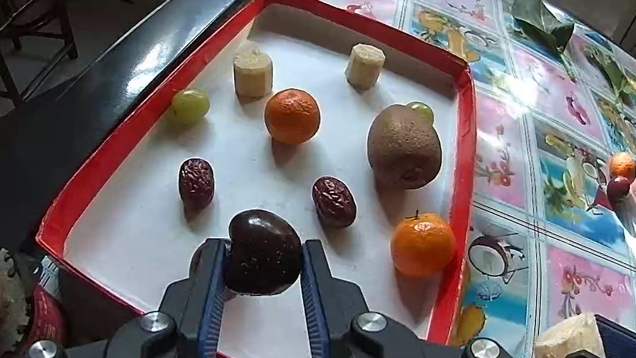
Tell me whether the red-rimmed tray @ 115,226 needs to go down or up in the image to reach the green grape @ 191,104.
up
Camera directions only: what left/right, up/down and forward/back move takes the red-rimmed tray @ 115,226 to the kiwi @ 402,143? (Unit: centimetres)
right: 16.5 cm, up: 4.7 cm, forward: 1.1 cm
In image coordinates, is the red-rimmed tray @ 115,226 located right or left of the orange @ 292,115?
left
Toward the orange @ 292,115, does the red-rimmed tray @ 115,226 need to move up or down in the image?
up
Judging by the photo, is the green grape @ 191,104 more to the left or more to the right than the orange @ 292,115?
left
